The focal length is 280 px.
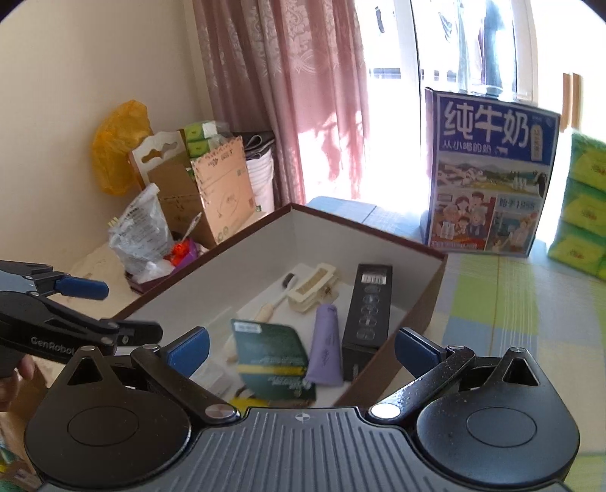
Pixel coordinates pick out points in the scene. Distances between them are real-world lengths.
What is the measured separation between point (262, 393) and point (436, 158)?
1.320 ft

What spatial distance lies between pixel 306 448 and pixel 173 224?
50.21 inches

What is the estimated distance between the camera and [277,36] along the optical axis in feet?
3.804

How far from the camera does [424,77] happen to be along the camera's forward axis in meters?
1.235

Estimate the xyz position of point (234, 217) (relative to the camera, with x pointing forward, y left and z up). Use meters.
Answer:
(1.298, 0.329, 0.200)

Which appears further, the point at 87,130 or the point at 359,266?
the point at 87,130

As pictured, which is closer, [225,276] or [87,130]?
[225,276]

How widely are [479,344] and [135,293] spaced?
1098mm

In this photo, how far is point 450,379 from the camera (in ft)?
0.223

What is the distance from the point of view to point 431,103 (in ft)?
1.106

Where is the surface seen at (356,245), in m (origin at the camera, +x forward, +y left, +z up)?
(0.391, -0.073, 0.019)

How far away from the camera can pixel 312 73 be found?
4.234 feet

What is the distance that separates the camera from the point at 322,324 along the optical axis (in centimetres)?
35.6

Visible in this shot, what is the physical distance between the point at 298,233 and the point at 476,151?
1.034 ft

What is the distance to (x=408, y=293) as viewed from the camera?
35.0 cm

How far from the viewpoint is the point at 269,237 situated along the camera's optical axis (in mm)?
408

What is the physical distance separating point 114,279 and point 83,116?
925 millimetres

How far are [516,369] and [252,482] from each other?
86 millimetres

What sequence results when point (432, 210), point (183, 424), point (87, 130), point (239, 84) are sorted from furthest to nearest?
point (239, 84)
point (87, 130)
point (432, 210)
point (183, 424)

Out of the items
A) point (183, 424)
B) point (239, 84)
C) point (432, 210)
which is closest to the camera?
point (183, 424)

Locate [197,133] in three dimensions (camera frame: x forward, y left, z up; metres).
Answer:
(1.228, 0.529, 0.626)

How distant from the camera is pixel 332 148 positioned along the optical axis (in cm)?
152.5

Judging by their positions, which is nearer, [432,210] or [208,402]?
[208,402]
